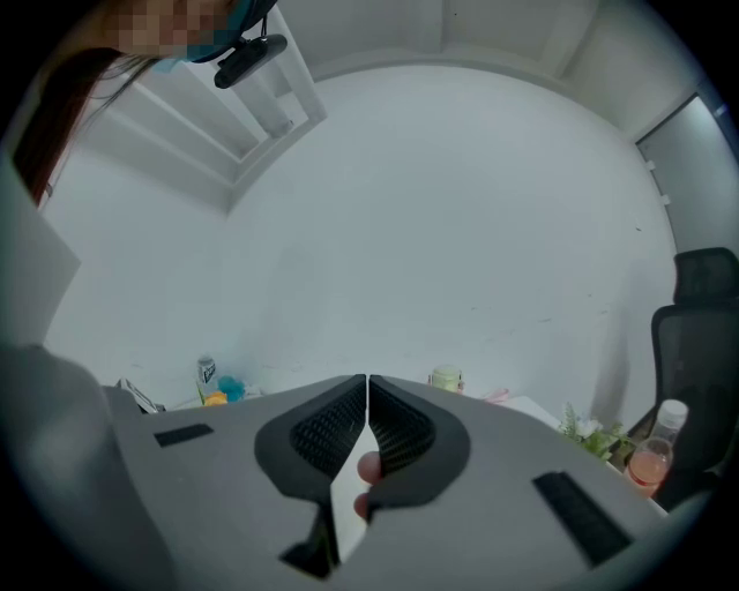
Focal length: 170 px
[request] Find the distance between the spot at pixel (465, 291) and the camera.
[reply] 489 millimetres.
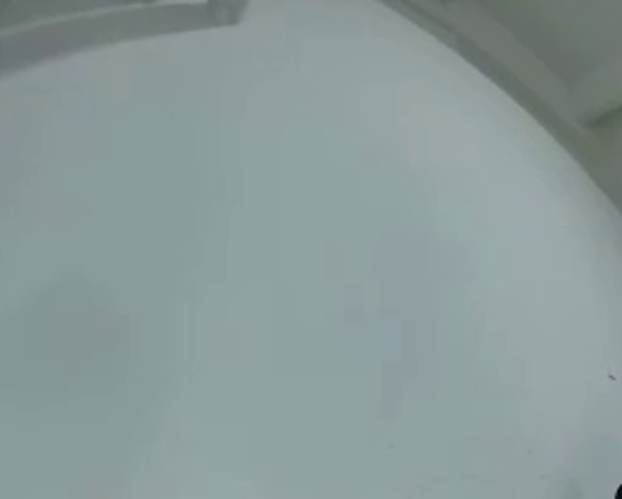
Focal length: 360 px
[request] Find the distance between the spot at pixel (458, 473) and the camera.
[reply] 712 millimetres.
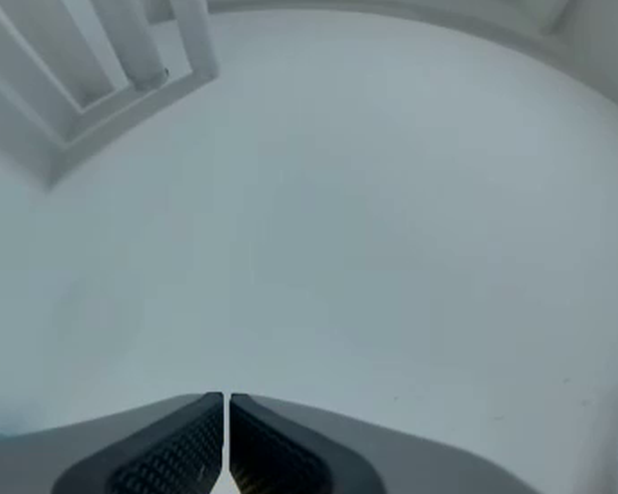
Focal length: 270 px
[request] Find the distance between the spot at pixel (142, 226) and the camera.
[reply] 593 millimetres.
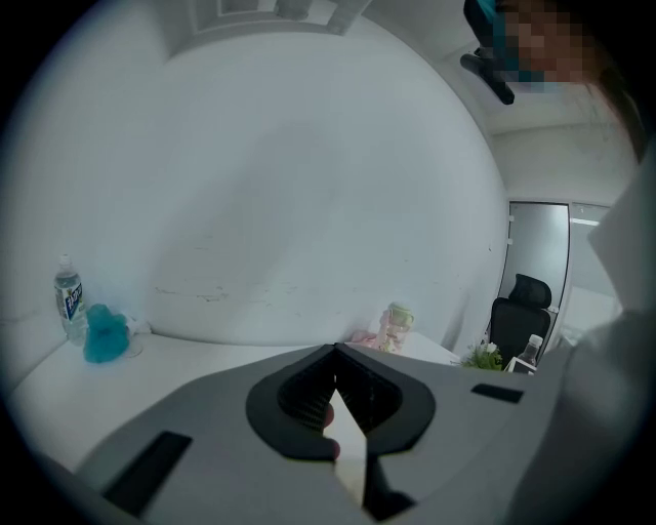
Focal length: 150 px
[request] Find the distance between the spot at pixel (356, 269) and the camera.
[reply] 469 millimetres.
